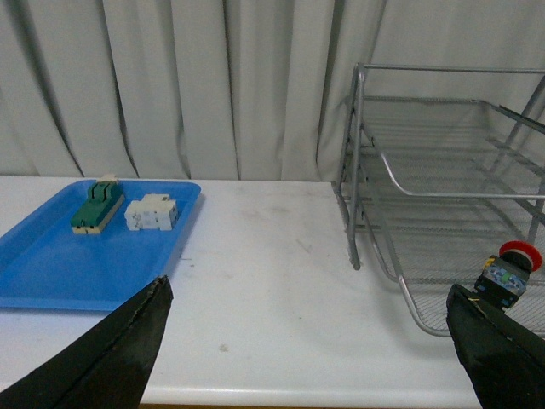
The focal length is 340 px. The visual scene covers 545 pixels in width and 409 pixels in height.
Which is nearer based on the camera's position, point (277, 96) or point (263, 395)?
point (263, 395)

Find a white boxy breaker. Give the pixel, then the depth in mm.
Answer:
(152,214), 568 mm

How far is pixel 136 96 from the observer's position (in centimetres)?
64.4

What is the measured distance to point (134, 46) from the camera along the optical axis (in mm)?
593

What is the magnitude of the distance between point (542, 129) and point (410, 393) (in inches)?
17.45

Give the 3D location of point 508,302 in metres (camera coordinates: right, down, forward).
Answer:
(0.220, 0.086, 0.313)

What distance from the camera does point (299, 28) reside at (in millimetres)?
568

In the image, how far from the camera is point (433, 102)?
638 mm

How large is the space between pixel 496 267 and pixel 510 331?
293 mm

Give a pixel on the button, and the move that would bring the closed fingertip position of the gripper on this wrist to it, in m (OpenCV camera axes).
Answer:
(508,278), offset (0.211, 0.042, 0.210)

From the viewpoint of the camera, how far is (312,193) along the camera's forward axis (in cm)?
71.2

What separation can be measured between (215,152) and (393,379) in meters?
0.525

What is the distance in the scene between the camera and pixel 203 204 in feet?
2.162

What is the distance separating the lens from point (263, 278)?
19.20 inches

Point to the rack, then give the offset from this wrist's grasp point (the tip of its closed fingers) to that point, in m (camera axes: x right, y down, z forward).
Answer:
(464, 239), offset (0.316, 0.029, 0.468)

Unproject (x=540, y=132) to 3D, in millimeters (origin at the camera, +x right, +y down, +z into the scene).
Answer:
(408, -117, 512)

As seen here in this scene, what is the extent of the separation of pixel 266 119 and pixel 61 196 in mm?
413

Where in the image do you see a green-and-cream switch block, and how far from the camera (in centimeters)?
(96,210), 57.8 centimeters

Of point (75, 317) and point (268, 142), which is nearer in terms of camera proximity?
point (75, 317)

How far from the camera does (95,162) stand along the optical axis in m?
0.730

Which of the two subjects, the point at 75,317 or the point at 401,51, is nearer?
the point at 75,317
